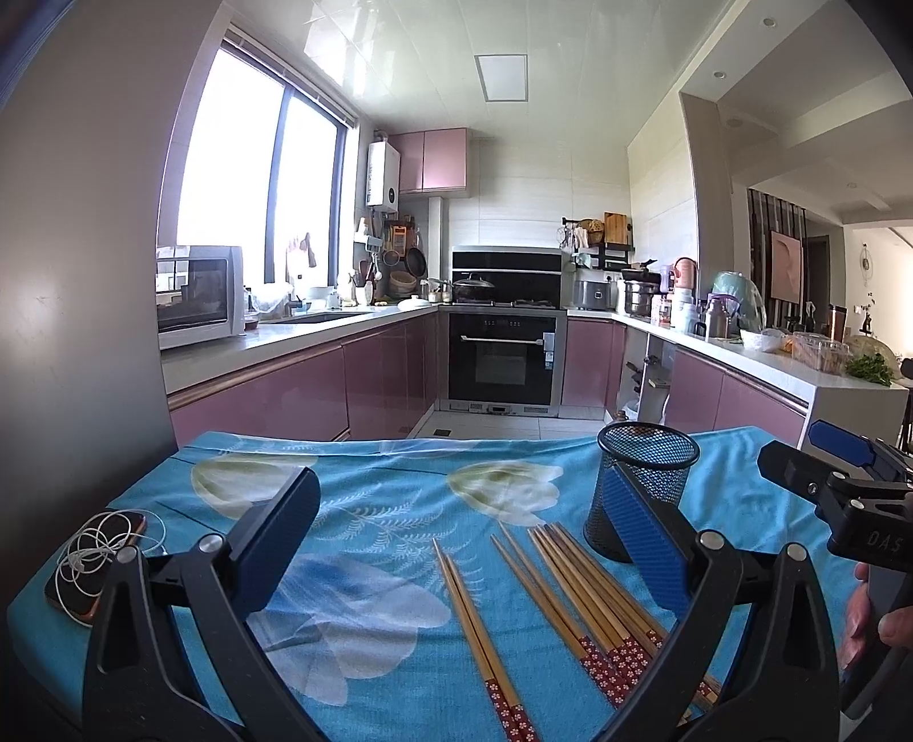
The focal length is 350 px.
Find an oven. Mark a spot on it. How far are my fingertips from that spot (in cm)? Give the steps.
Where the fingertips would meet: at (459, 459), depth ≈ 13.1 cm
Oven: at (505, 354), depth ≈ 243.1 cm
Forward = object depth - fingertip depth = 243.1 - 13.1 = 230.0 cm
Right of the fingertips ≈ 31.8 cm
Down from the fingertips ≈ -13.1 cm
Distance = √(forward² + right² + down²) = √(230.0² + 31.8² + (-13.1)²) = 232.6 cm
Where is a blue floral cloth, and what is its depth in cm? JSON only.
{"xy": [359, 629], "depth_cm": 17.1}
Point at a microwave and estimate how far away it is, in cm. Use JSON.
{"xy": [198, 279], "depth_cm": 66.3}
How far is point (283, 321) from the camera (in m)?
1.429
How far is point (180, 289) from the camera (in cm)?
61.9
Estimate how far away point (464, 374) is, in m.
2.522
